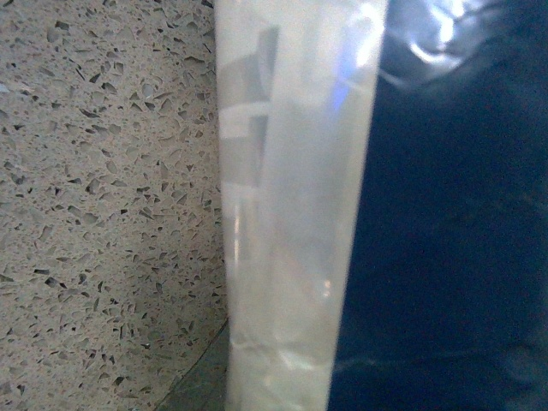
> How far off is the surface at <4, 148> from the surface at <215, 203>?
5.3 centimeters
> Tell me by how much the surface at <215, 203> is farther from the camera than the surface at <4, 148>.
3.0 centimeters
> What's the camera depth reading for the surface at <10, 158>?
7.7 centimeters
> Is distance camera to the surface at <296, 45> smaller than 9 centimeters? Return a boolean.
true
> What's the length of the vector from the surface at <296, 45> to the surface at <13, 265>?
8.2 centimeters
